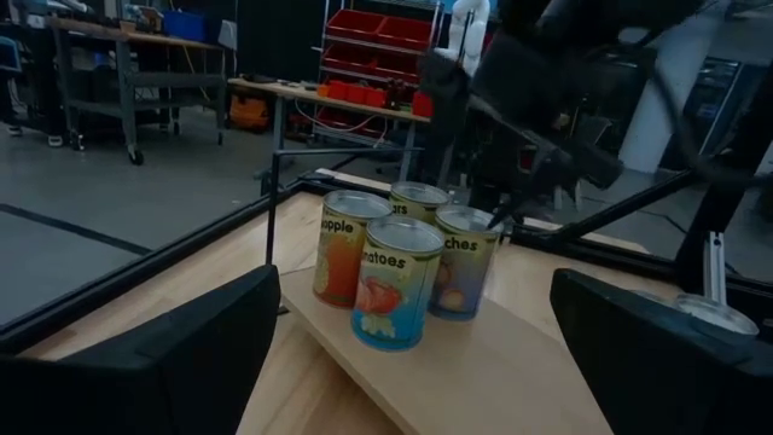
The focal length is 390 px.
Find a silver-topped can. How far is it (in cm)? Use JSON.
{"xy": [463, 221], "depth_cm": 37.4}
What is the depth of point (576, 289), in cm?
9.6
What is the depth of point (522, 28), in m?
0.263
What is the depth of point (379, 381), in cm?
30.1
